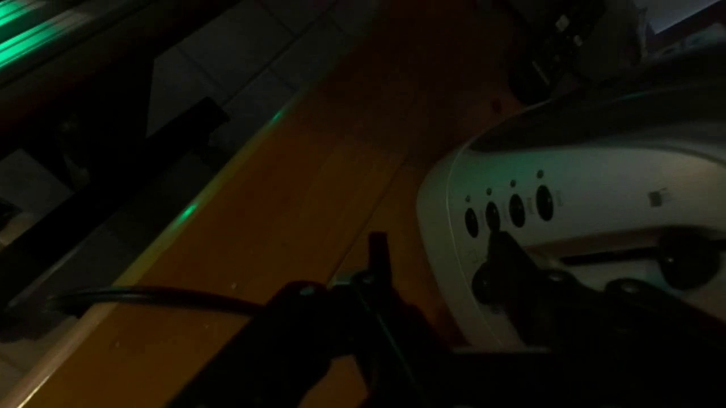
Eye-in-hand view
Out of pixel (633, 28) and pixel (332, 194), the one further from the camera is pixel (633, 28).
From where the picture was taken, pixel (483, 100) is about 13.9 inches away.
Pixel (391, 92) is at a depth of 12.0 inches.
